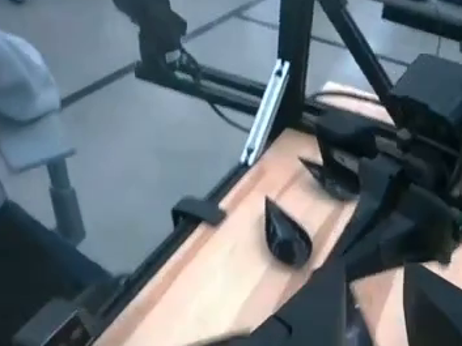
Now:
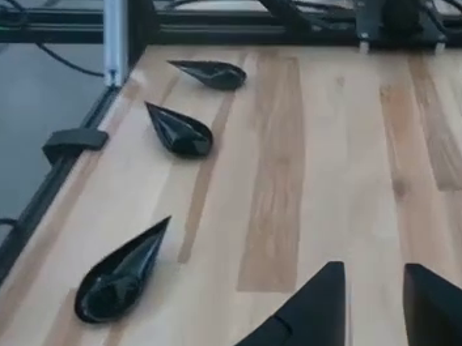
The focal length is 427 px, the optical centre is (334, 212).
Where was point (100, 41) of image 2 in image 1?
[249, 112]
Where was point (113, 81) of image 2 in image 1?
[246, 158]
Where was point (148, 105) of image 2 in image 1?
[266, 197]
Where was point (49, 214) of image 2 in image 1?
[155, 279]
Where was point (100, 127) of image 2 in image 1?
[221, 203]
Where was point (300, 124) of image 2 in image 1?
hidden
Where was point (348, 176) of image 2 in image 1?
hidden
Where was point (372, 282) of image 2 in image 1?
out of view
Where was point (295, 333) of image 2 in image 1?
on the gripper
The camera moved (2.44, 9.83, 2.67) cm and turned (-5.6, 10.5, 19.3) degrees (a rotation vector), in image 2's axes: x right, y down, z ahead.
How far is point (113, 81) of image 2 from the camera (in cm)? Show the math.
In image 1: (246, 158)
Lens distortion: small
Corrected for the turn = (246, 158) rotated by (5.6, -10.5, -19.3) degrees = (138, 160)
Disparity in y = 160 - 81 = 79 px
Pixels from centre = 160 - 212 = -52 px
Depth = (focal length × move down - pixels from centre × move ahead) / disparity = (427 × 9.83 - (-52) × 2.67) / 79 = (4197.41 - (-138.84)) / 79 = 4336.25 / 79 = 54.9 cm
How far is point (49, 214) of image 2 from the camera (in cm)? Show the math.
In image 1: (155, 279)
Lens distortion: small
Corrected for the turn = (155, 279) rotated by (5.6, -10.5, -19.3) degrees = (89, 315)
Disparity in y = 315 - 214 = 101 px
Pixels from centre = 315 - 212 = 103 px
Depth = (focal length × move down - pixels from centre × move ahead) / disparity = (427 × 9.83 - 103 × 2.67) / 101 = (4197.41 - 275.01) / 101 = 3922.4 / 101 = 38.8 cm
